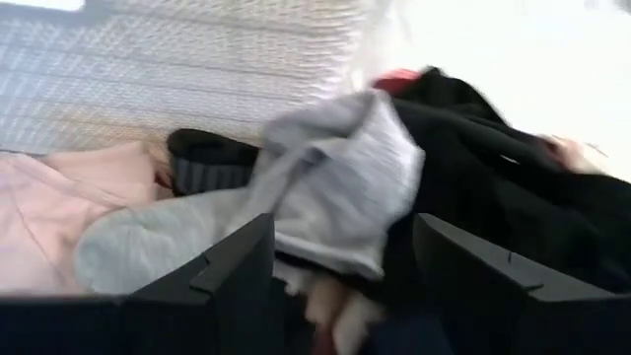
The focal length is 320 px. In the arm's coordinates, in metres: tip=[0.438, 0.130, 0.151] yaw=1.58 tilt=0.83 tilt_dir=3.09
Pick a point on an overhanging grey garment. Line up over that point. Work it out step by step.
Overhanging grey garment: at (333, 182)
Spot straight below the gripper: (323, 270)
Gap right in the image ≈ 0.002 m
Gap up in the image ≈ 0.039 m
Image right, in the arm's axes = (cos(yaw), sin(yaw)) = (cos(1.58), sin(1.58)) = (-0.009, 1.000)
Image up, in the arm's axes = (-sin(yaw), cos(yaw)) = (-1.000, -0.009)
Move = gap right · image right + gap up · image up = 0.002 · (-0.009, 1.000) + 0.039 · (-1.000, -0.009) = (-0.039, 0.002) m
Target = tip + move = (0.438, 0.130) + (-0.039, 0.002) = (0.399, 0.132) m
Length of the move = √((-0.039)² + 0.002²) = 0.039 m
Lined up to begin with (within 0.02 m)? 0.039 ≥ 0.02, so no
